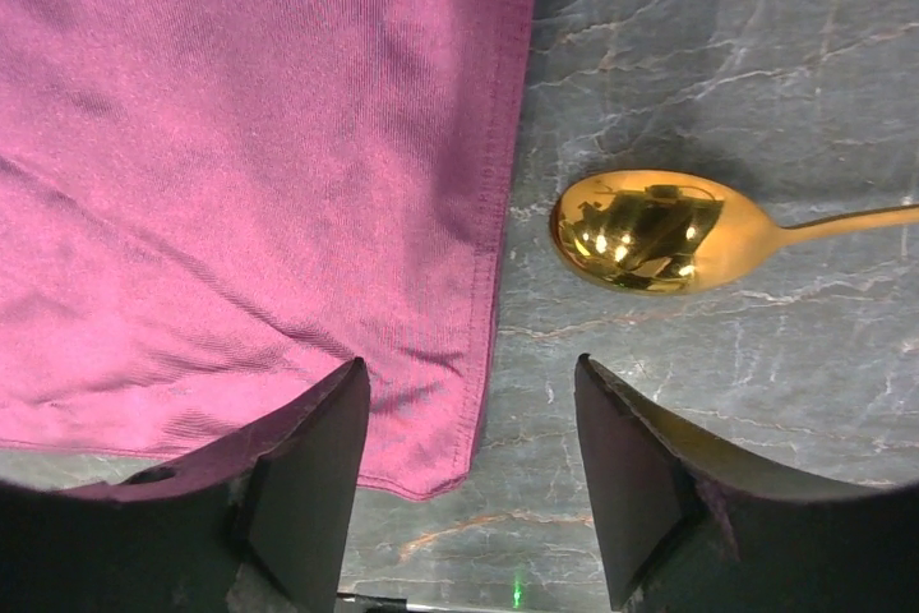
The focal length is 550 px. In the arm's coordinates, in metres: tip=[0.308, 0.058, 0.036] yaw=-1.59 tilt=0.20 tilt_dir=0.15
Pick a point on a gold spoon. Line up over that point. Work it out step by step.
Gold spoon: at (657, 233)
Going straight down, the gripper lands at: (475, 305)
Offset right in the picture ≈ 0.046 m
Offset up in the picture ≈ 0.035 m
Picture right, in the arm's axes = (cos(yaw), sin(yaw)) = (cos(-1.59), sin(-1.59)) = (-0.019, -1.000)
Picture up, in the arm's axes = (-sin(yaw), cos(yaw)) = (1.000, -0.019)
Move = offset right × picture right + offset up × picture up = 0.046 × (-0.019, -1.000) + 0.035 × (1.000, -0.019) = (0.034, -0.047) m
New position = tip + move = (0.308, 0.058) + (0.034, -0.047) = (0.342, 0.011) m
Distance to move = √(0.034² + (-0.047)²) = 0.058 m
Already lined up (within 0.02 m)? 0.058 ≥ 0.02, so no
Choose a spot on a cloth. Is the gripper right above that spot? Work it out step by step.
Cloth: at (226, 162)
Going straight down, the gripper lands at: (475, 305)
Offset right in the picture ≈ -0.065 m
Offset up in the picture ≈ 0.046 m
Picture right, in the arm's axes = (cos(yaw), sin(yaw)) = (cos(-1.59), sin(-1.59)) = (-0.019, -1.000)
Picture up, in the arm's axes = (-sin(yaw), cos(yaw)) = (1.000, -0.019)
Move = offset right × picture right + offset up × picture up = -0.065 × (-0.019, -1.000) + 0.046 × (1.000, -0.019) = (0.047, 0.064) m
New position = tip + move = (0.308, 0.058) + (0.047, 0.064) = (0.355, 0.122) m
Distance to move = √(0.047² + 0.064²) = 0.079 m
Lined up (within 0.02 m)? 0.079 ≥ 0.02, so no
